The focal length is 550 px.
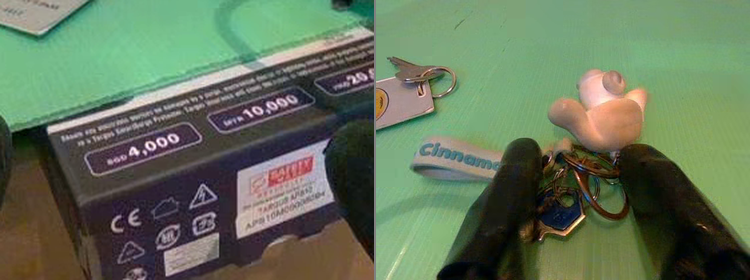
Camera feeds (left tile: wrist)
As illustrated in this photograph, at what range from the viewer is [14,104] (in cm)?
17.9

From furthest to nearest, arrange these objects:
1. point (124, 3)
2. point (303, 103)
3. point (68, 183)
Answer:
point (124, 3) > point (303, 103) > point (68, 183)

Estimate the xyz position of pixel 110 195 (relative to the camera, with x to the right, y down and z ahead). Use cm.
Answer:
(-2.2, 1.6, 15.5)

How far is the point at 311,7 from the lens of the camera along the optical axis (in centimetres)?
22.7

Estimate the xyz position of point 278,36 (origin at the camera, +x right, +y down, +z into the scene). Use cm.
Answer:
(3.5, -4.1, 21.2)

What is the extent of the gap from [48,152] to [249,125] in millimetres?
66

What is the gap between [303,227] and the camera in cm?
20.2

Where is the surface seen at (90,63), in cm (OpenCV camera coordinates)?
(-3.6, -2.8, 19.6)

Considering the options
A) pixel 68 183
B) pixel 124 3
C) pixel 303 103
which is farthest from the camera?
pixel 124 3

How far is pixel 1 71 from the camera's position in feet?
0.630

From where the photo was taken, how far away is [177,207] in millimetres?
167

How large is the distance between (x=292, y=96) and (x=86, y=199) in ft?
0.257

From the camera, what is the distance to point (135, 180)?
158 mm

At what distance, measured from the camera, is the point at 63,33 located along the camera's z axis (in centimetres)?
20.9

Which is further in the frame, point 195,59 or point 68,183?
point 195,59

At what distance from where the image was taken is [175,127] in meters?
0.174

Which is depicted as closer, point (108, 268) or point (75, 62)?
point (108, 268)

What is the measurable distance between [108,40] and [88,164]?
0.064 meters

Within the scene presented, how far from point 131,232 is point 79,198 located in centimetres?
2.1

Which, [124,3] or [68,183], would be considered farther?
[124,3]

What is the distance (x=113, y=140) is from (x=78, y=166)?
0.014 m

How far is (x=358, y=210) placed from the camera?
9.4 cm

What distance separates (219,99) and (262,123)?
18 mm
